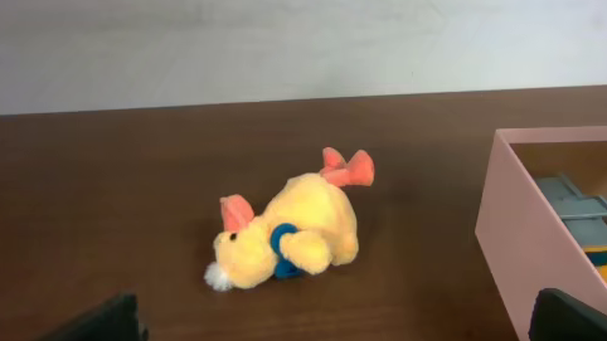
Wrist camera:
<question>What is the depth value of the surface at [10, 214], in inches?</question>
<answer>Roughly 17.3 inches</answer>
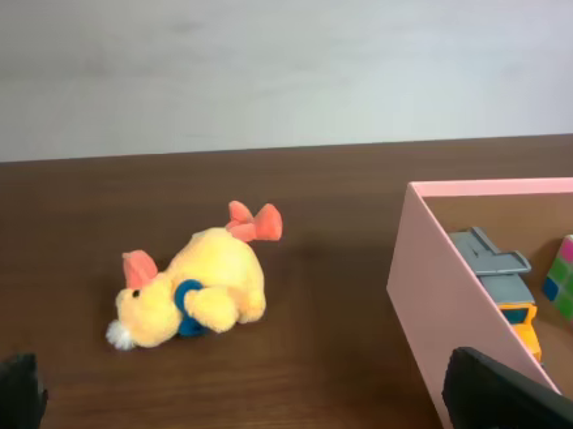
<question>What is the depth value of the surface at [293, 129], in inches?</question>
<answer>Roughly 24.2 inches</answer>
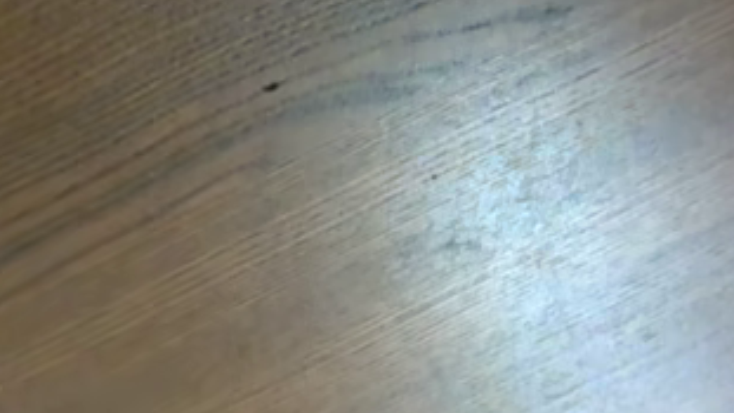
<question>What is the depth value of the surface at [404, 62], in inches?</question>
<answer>Roughly 8.7 inches</answer>
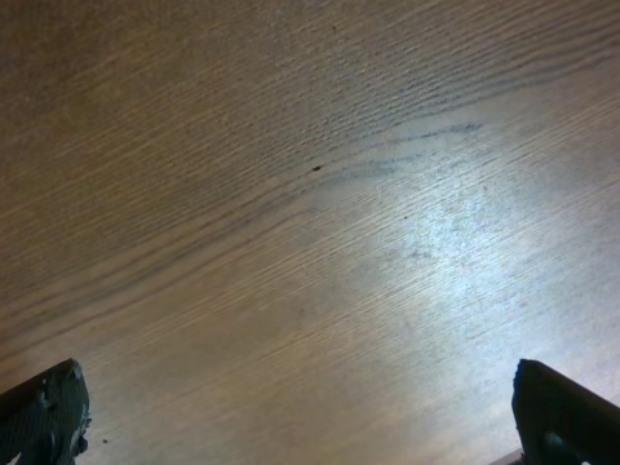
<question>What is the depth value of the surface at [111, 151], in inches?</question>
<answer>Roughly 7.1 inches</answer>
